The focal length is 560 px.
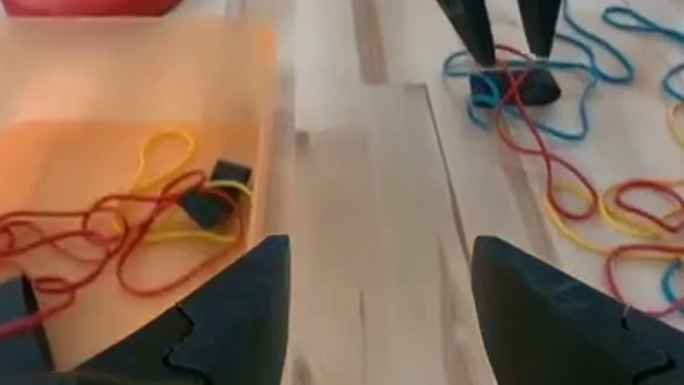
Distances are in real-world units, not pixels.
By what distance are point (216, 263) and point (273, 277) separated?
0.192 m

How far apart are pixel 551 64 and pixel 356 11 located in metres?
0.152

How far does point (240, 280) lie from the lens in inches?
3.33

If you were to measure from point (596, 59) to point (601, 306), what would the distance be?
14.44 inches

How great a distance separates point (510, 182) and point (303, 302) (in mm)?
137

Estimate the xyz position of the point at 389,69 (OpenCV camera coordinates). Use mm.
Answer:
(32, -84, 381)

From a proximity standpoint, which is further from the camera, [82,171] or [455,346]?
[82,171]

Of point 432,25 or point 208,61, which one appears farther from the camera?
point 432,25

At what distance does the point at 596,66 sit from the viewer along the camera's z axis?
1.265ft

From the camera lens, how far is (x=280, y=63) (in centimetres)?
38.4

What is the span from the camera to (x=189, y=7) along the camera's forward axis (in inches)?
17.03

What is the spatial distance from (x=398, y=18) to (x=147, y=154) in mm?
219

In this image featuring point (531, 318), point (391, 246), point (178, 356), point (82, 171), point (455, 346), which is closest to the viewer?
point (178, 356)

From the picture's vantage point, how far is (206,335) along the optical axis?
6.7 cm

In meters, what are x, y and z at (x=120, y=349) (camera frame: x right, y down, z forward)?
(-0.025, 0.018, 0.064)

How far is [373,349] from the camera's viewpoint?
0.247 meters

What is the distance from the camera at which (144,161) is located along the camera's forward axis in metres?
0.314

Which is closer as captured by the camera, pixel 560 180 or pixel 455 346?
pixel 455 346

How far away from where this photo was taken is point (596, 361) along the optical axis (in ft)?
0.219

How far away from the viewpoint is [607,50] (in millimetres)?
401

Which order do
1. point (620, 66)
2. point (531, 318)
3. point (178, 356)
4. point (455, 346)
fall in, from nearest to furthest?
1. point (178, 356)
2. point (531, 318)
3. point (455, 346)
4. point (620, 66)

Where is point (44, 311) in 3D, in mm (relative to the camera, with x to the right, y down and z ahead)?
(-133, 53, 250)

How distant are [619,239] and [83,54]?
0.308 meters
